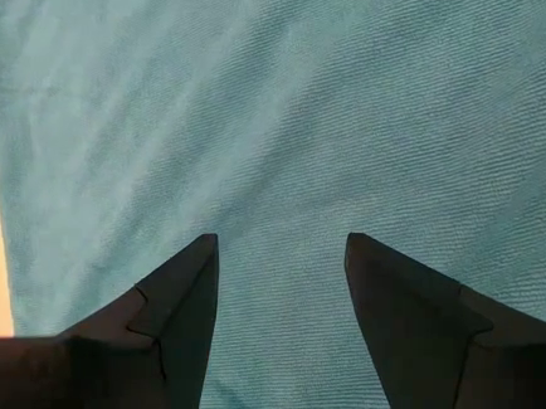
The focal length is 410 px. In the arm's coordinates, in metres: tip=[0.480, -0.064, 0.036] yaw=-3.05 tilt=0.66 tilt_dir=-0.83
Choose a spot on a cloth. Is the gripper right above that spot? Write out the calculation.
Cloth: at (281, 101)
Going straight down, the gripper lands at: (327, 252)
Offset right in the picture ≈ -0.015 m
Offset up in the picture ≈ 0.057 m
Picture right, in the arm's axes = (cos(yaw), sin(yaw)) = (cos(-3.05), sin(-3.05)) = (-0.996, -0.091)
Picture up, in the arm's axes = (-sin(yaw), cos(yaw)) = (0.091, -0.996)
Move = offset right × picture right + offset up × picture up = -0.015 × (-0.996, -0.091) + 0.057 × (0.091, -0.996) = (0.020, -0.055) m
Target = tip + move = (0.480, -0.064) + (0.020, -0.055) = (0.500, -0.119) m
Distance to move = √(0.020² + (-0.055)²) = 0.059 m
Lined up (within 0.02 m)? 0.059 ≥ 0.02, so no
